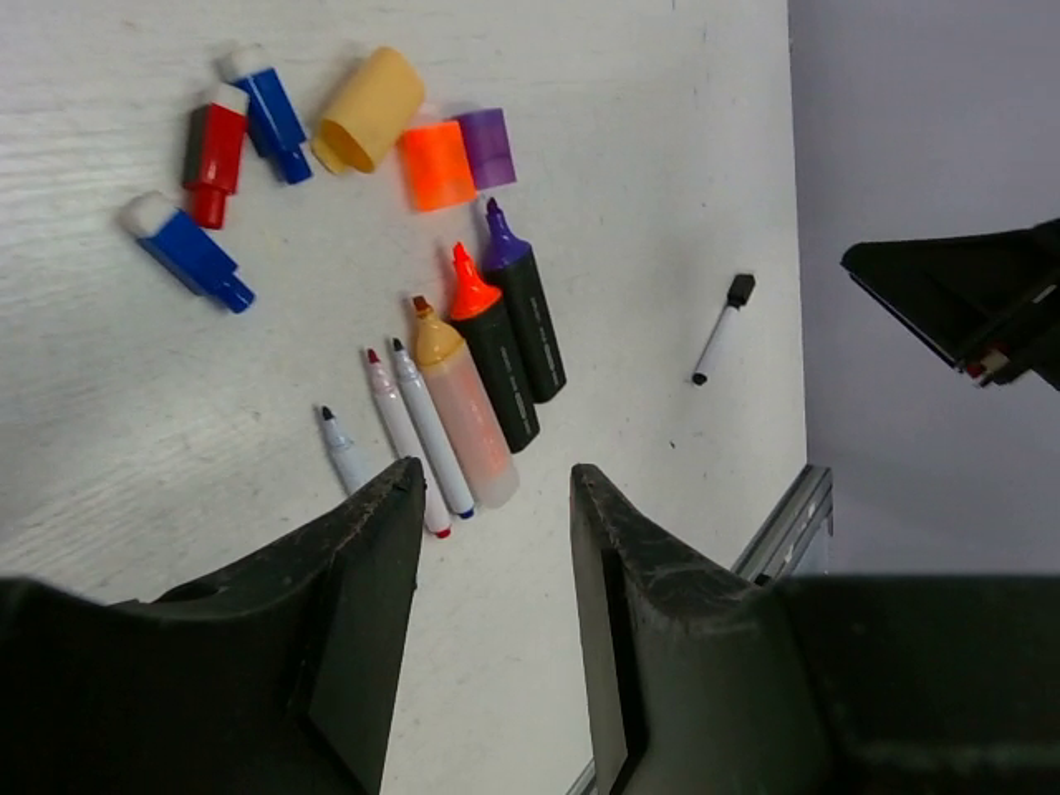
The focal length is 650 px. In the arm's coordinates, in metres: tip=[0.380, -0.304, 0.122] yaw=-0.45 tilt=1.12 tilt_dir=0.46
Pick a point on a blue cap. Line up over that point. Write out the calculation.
Blue cap: pixel (168, 232)
Spot straight below the gripper: (255, 436)
Offset right in the image ≈ -0.030 m
Offset up in the image ≈ 0.061 m
Image right, in the arm's axes = (cos(yaw), sin(yaw)) = (cos(-0.45), sin(-0.45)) = (0.900, -0.435)
Image up, in the arm's axes = (-sin(yaw), cos(yaw)) = (0.435, 0.900)
Move = offset right × image right + offset up × image up = -0.030 × (0.900, -0.435) + 0.061 × (0.435, 0.900) = (0.000, 0.068) m
New position = tip + move = (0.380, -0.304) + (0.000, 0.068) = (0.380, -0.236) m
Length of the move = √(0.000² + 0.068²) = 0.068 m
Lined up before the move (within 0.02 m)? 0.068 ≥ 0.02, so no
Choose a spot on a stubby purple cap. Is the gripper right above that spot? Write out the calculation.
Stubby purple cap: pixel (484, 131)
Spot straight below the gripper: (255, 436)
Offset right in the image ≈ 0.092 m
Offset up in the image ≈ 0.115 m
Image right, in the arm's axes = (cos(yaw), sin(yaw)) = (cos(-0.45), sin(-0.45)) = (0.900, -0.435)
Image up, in the arm's axes = (-sin(yaw), cos(yaw)) = (0.435, 0.900)
Move = offset right × image right + offset up × image up = 0.092 × (0.900, -0.435) + 0.115 × (0.435, 0.900) = (0.133, 0.063) m
New position = tip + move = (0.380, -0.304) + (0.133, 0.063) = (0.513, -0.241) m
Length of the move = √(0.133² + 0.063²) = 0.147 m
Lined up (within 0.02 m)? 0.147 ≥ 0.02, so no
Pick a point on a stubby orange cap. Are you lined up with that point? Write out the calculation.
Stubby orange cap: pixel (433, 149)
Spot straight below the gripper: (255, 436)
Offset right in the image ≈ 0.066 m
Offset up in the image ≈ 0.103 m
Image right, in the arm's axes = (cos(yaw), sin(yaw)) = (cos(-0.45), sin(-0.45)) = (0.900, -0.435)
Image up, in the arm's axes = (-sin(yaw), cos(yaw)) = (0.435, 0.900)
Move = offset right × image right + offset up × image up = 0.066 × (0.900, -0.435) + 0.103 × (0.435, 0.900) = (0.104, 0.064) m
New position = tip + move = (0.380, -0.304) + (0.104, 0.064) = (0.484, -0.240) m
Length of the move = √(0.104² + 0.064²) = 0.122 m
Lined up (within 0.02 m)? 0.122 ≥ 0.02, so no
